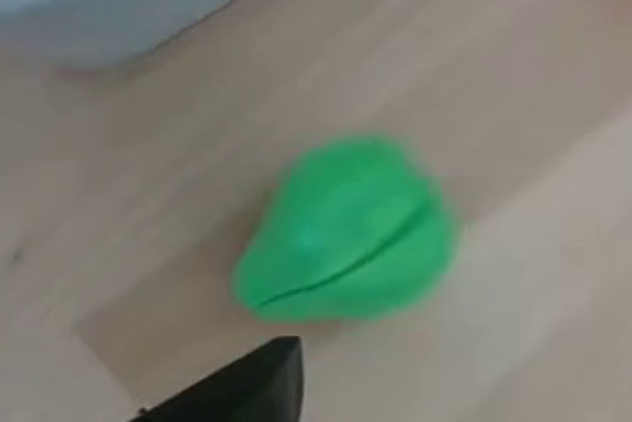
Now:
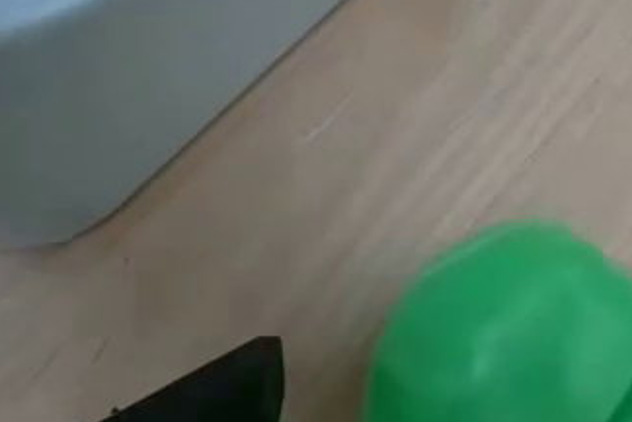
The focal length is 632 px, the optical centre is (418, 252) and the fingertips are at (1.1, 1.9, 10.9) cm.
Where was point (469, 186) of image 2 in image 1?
[362, 103]
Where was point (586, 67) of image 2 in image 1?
[454, 47]
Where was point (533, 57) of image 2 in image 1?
[423, 30]
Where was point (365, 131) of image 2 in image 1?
[307, 48]
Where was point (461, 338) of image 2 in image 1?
[325, 189]
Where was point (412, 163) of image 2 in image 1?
[330, 79]
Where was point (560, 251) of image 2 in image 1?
[390, 162]
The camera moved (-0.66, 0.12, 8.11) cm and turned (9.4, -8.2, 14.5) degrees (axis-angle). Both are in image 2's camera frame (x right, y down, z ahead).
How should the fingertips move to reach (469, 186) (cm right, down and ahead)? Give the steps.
Same point in image 1: (362, 103)
Lens distortion: small
Without the rotation = (362, 103) rotated by (-9.4, 8.2, -14.5) degrees = (430, 216)
Disparity in x = 430 - 469 = -39 px
Pixels from centre = 430 - 418 = 12 px
Depth = (focal length * move right - pixels from centre * move ahead) / disparity = (632 * (-0.66) - 12 * 8.11) / (-39) = (-417.12 - 97.32) / (-39) = -514.44 / (-39) = 13.2 cm
Right of the camera = (x - centre x) * depth / focal length = (469 - 418) * 13.2 / 632 = 1.1 cm
Down from the camera = (y - centre y) * depth / focal length = (186 - 252) * 13.2 / 632 = -1.4 cm
From the fingertips = (right, down, depth) - fingertips = (1.1, -1.4, 13.2) - (1.1, 1.9, 10.9) = (0.0, -3.3, 2.3) cm
Would the fingertips close on that exact spot? no
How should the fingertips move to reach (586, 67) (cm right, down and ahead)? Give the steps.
Same point in image 1: (454, 47)
Lens distortion: small
Without the rotation = (454, 47) rotated by (-9.4, 8.2, -14.5) degrees = (503, 140)
Disparity in x = 503 - 586 = -83 px
Pixels from centre = 503 - 418 = 85 px
Depth = (focal length * move right - pixels from centre * move ahead) / disparity = (632 * (-0.66) - 85 * 8.11) / (-83) = (-417.12 - 689.35) / (-83) = -1106.47 / (-83) = 13.3 cm
Right of the camera = (x - centre x) * depth / focal length = (586 - 418) * 13.3 / 632 = 3.5 cm
Down from the camera = (y - centre y) * depth / focal length = (67 - 252) * 13.3 / 632 = -3.9 cm
From the fingertips = (right, down, depth) - fingertips = (3.5, -3.9, 13.3) - (1.1, 1.9, 10.9) = (2.4, -5.8, 2.4) cm
Would the fingertips close on that exact spot? no
